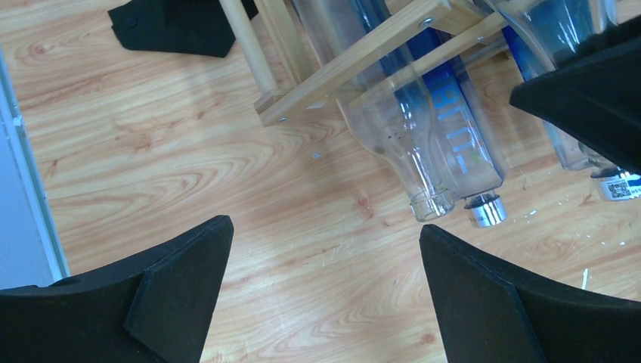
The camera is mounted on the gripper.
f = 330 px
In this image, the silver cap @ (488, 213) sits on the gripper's right.
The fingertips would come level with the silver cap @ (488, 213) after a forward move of 9.4 cm.
